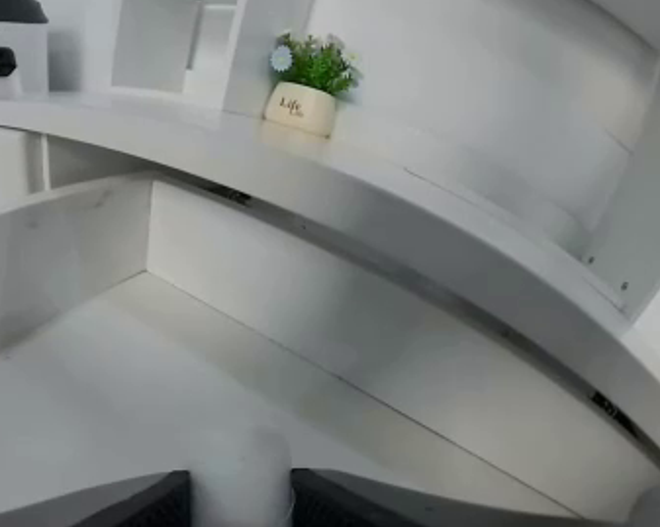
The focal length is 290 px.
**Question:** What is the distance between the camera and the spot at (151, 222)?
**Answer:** approximately 20.1 centimetres

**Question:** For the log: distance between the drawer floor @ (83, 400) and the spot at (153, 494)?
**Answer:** approximately 8.5 centimetres

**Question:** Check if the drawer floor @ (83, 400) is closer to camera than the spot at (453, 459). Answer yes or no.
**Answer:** yes

